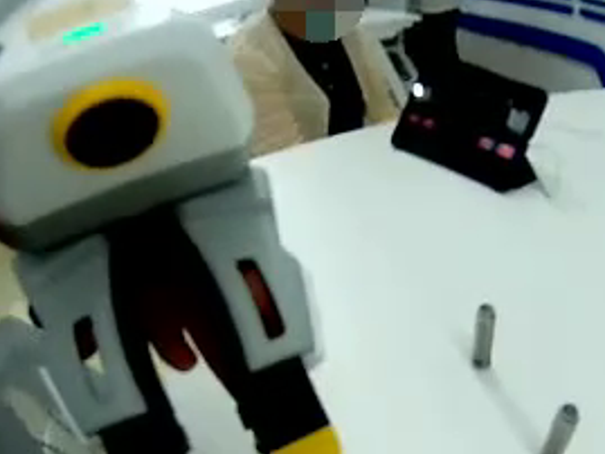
- Looking at this photo, what's the depth of the spot at pixel (x=466, y=246)?
- 47.0cm
- Looking at this photo, what's the depth of the spot at pixel (x=131, y=414)?
- 11.4cm
- Looking at this photo, what's the depth of the spot at pixel (x=178, y=93)?
- 10.3cm
- Looking at this photo, what's the depth of the spot at pixel (x=367, y=102)?
- 107.0cm
- Looking at this photo, what's the depth of the spot at pixel (x=165, y=115)?
- 10.5cm
- Looking at this photo, what's the depth of the spot at pixel (x=486, y=351)?
- 32.6cm
- From the camera, how far is the spot at pixel (x=394, y=243)?
- 49.6cm
- Checking: how far is the spot at pixel (x=466, y=246) from the spot at pixel (x=178, y=93)?
- 41.9cm
